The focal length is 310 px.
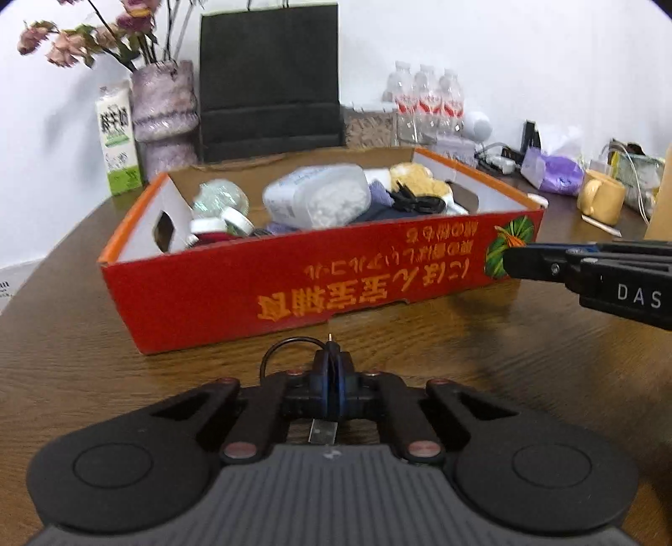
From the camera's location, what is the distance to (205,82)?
447 millimetres

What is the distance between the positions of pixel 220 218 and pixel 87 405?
174 mm

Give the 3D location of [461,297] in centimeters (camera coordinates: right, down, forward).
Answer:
(10.3, 1.3, 23.7)

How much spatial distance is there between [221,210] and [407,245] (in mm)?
196

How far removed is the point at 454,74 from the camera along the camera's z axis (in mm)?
576

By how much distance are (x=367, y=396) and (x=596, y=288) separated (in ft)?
0.33

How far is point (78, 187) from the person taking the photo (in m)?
0.57

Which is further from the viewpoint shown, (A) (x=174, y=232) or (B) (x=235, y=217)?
(A) (x=174, y=232)

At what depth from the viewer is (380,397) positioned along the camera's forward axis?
0.09 m

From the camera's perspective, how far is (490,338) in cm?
19.9

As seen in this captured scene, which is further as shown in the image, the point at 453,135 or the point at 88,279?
the point at 453,135

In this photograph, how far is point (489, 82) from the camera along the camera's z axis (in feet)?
2.02

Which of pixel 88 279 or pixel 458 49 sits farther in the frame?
pixel 458 49

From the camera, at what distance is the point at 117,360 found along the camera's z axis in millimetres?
178

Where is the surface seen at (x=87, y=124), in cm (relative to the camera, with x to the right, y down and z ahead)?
(-57.7, -36.8, 49.7)

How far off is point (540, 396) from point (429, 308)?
0.10m

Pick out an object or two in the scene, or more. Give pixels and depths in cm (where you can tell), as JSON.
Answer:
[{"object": "thin black cable", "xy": [299, 339]}, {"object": "table", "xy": [483, 378], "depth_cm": 17.1}]

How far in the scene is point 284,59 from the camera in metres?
0.45
